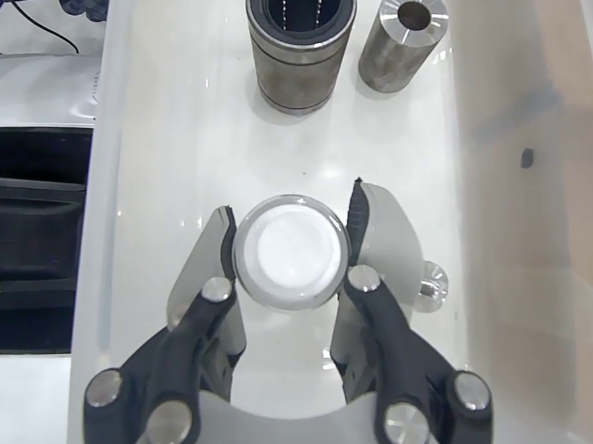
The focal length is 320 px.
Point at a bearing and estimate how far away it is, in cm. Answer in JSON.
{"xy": [300, 52], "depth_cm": 14.3}
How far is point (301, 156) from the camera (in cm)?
20.7
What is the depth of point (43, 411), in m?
0.39
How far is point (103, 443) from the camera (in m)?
0.06
